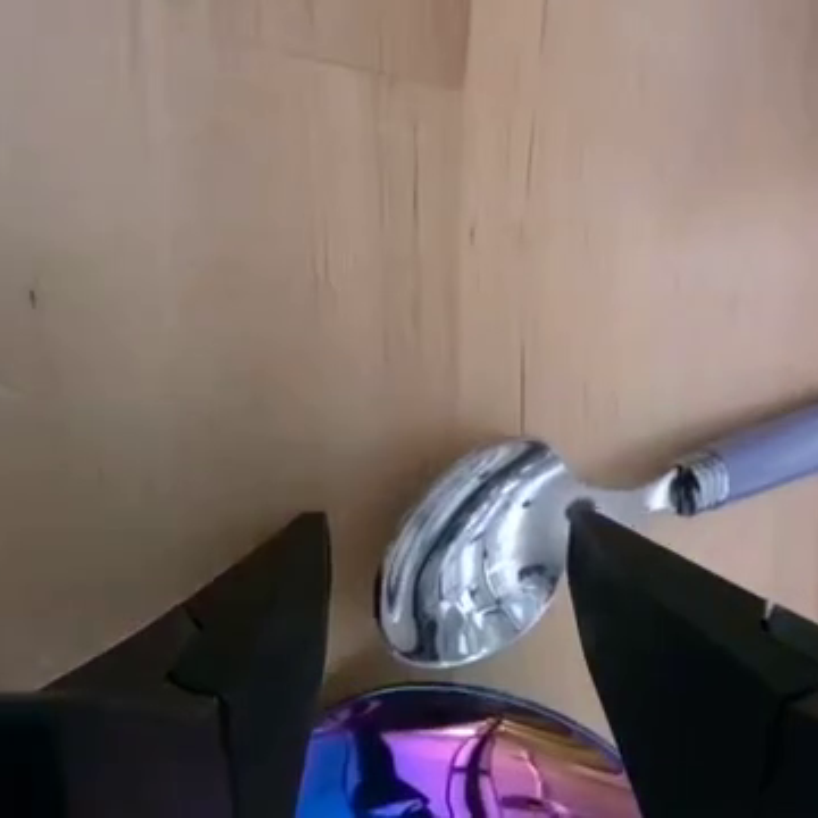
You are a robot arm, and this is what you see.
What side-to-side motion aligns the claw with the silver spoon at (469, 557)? Right 0.2 cm.
